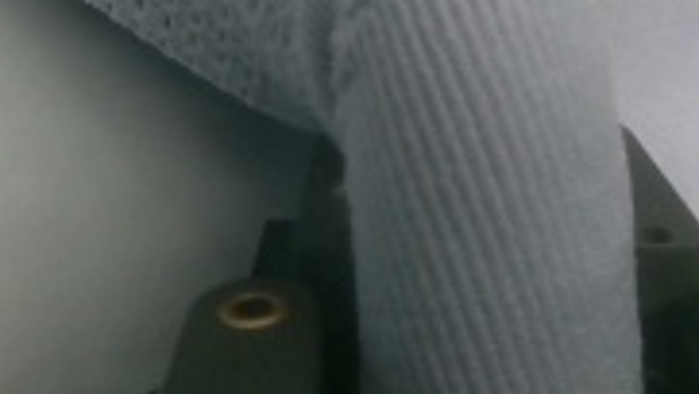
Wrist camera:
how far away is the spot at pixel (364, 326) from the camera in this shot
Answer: 77 millimetres.
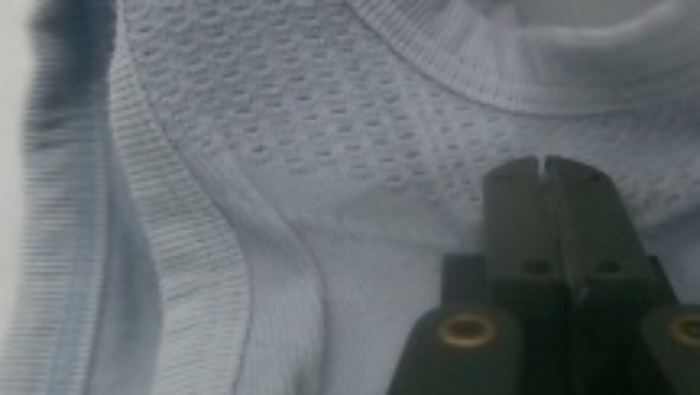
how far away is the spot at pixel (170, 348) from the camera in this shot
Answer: 117 millimetres.
